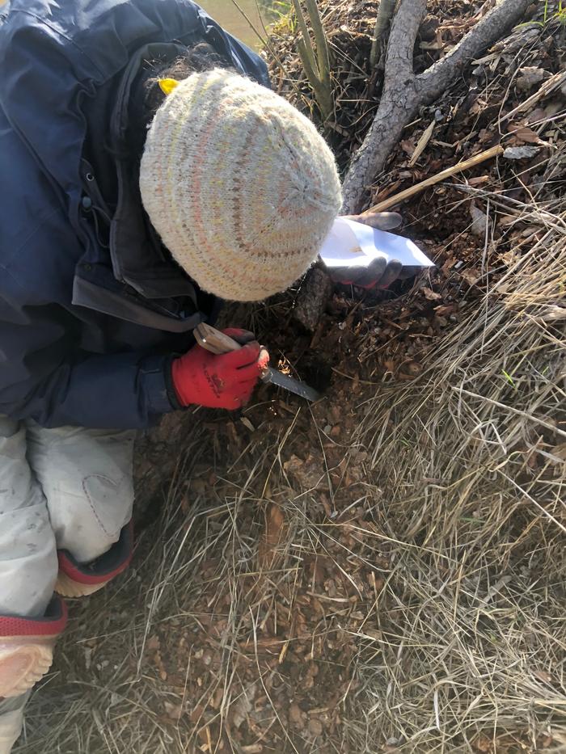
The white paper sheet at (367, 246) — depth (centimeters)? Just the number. 87
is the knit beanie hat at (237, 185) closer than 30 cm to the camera no
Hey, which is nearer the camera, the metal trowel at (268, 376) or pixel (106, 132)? pixel (106, 132)
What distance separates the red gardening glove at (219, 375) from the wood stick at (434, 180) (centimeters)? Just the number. 38
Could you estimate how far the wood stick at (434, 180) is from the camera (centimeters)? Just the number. 91
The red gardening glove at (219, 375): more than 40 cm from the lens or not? yes
